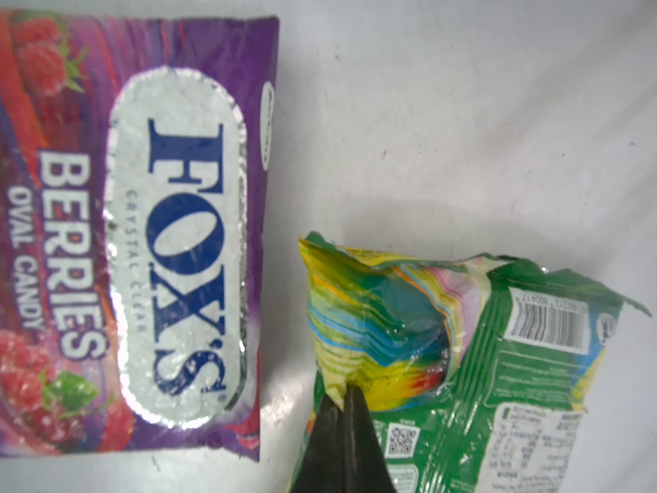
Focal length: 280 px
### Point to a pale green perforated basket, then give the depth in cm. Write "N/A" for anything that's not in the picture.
N/A

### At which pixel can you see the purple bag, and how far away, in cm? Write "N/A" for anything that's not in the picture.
(x=130, y=239), 8 centimetres

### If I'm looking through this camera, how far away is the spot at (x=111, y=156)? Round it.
8 centimetres.

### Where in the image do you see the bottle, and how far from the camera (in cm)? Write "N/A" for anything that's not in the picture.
N/A

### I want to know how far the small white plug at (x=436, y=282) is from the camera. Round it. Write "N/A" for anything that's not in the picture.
N/A

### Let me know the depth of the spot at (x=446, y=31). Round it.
10 centimetres.

